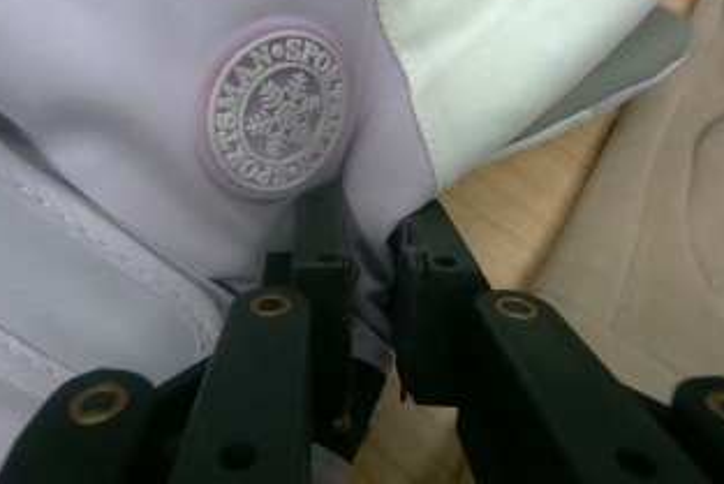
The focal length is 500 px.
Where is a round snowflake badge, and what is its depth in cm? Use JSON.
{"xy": [278, 89], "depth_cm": 9.2}
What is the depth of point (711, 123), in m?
0.160
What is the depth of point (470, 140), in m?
0.095
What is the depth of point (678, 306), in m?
0.135
